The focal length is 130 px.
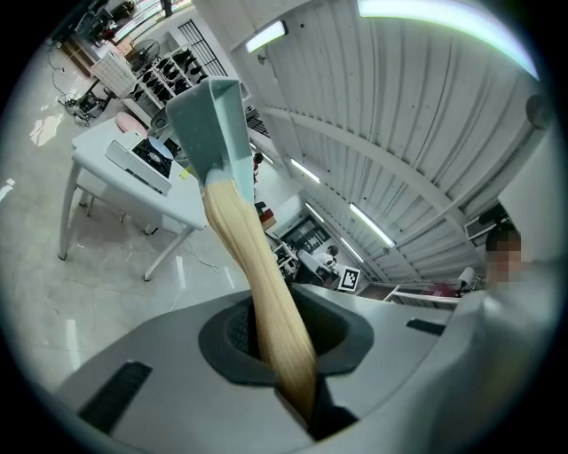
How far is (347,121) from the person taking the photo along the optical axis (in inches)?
67.93

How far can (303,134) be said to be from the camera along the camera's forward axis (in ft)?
10.056

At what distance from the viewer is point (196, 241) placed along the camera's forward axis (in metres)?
1.715

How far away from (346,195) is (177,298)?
13.163ft

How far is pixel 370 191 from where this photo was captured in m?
2.516

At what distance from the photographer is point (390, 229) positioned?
2639mm

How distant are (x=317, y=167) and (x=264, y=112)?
2316 millimetres

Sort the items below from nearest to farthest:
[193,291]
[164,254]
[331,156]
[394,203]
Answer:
[164,254] → [193,291] → [394,203] → [331,156]

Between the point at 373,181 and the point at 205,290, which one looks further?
the point at 373,181

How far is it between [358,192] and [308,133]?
1903 millimetres

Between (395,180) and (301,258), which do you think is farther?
(395,180)

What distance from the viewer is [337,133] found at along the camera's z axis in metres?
1.977

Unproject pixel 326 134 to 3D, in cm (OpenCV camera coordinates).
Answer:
(79.1, -165.6, 212.2)

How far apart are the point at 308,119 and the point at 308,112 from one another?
0.530 ft

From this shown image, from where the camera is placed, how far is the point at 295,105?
239.0cm

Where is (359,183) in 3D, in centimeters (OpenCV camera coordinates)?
(168.8, -90.9, 263.9)

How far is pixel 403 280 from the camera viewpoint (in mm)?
3181

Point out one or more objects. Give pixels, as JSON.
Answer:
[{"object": "handle", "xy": [256, 285]}, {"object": "pan", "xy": [212, 123]}, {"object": "stove", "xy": [145, 160]}]
